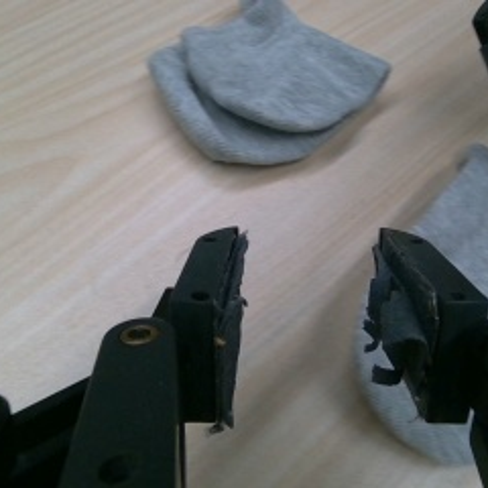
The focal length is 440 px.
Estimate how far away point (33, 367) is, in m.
0.132
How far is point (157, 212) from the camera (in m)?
0.160
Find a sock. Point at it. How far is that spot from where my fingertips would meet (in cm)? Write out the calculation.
Where the fingertips would meet: at (310, 273), depth ~ 11.4 cm
Sock: at (283, 76), depth ~ 17.6 cm
Forward = object depth - fingertip depth = 17.6 - 11.4 = 6.2 cm
Right of the fingertips ~ -0.5 cm
Down from the fingertips ~ -7.5 cm
Total distance = sqrt(forward**2 + right**2 + down**2) = sqrt(6.2**2 + (-0.5)**2 + (-7.5)**2) = 9.7 cm
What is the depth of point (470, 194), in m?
0.172
